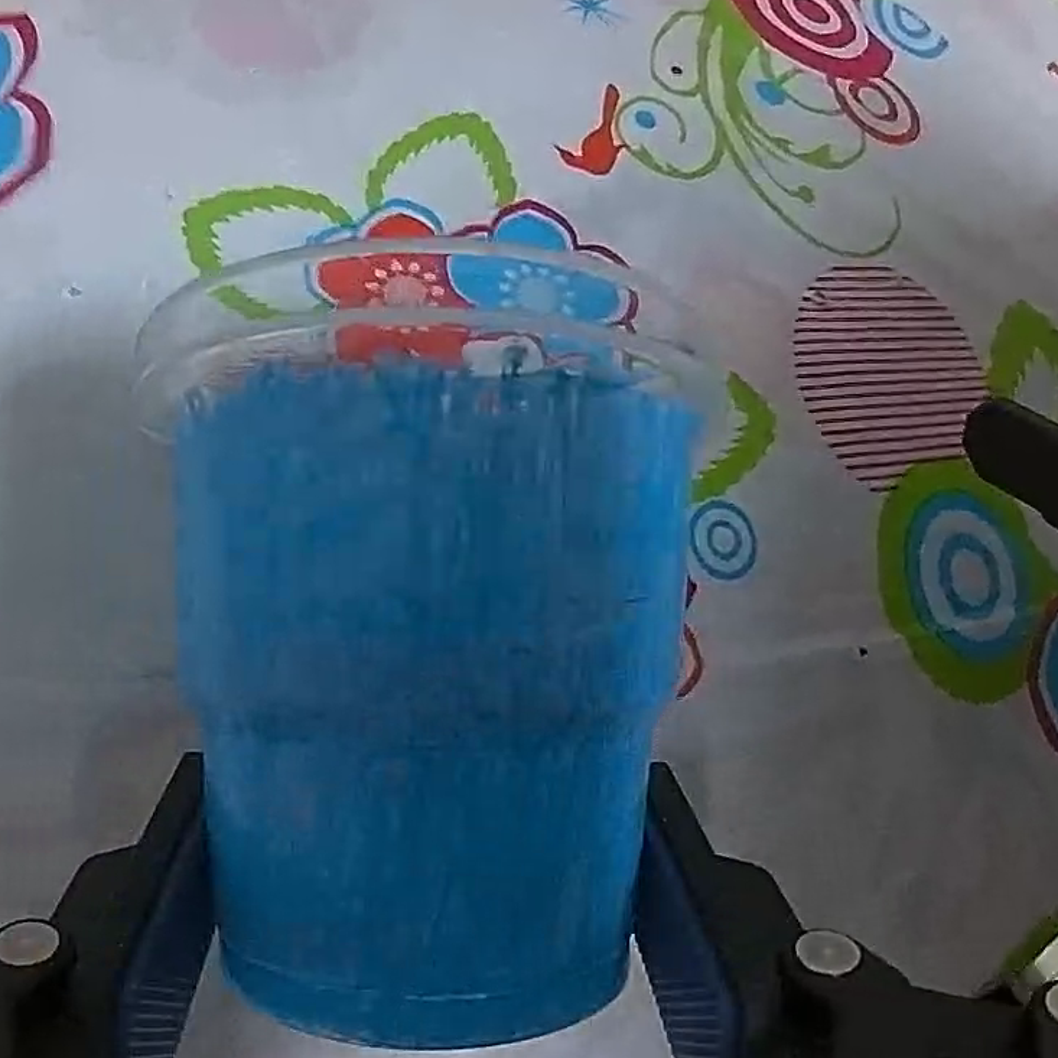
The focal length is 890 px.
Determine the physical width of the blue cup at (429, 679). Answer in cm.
5.6 centimeters wide.

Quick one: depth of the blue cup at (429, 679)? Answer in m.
Roughly 0.086 meters.

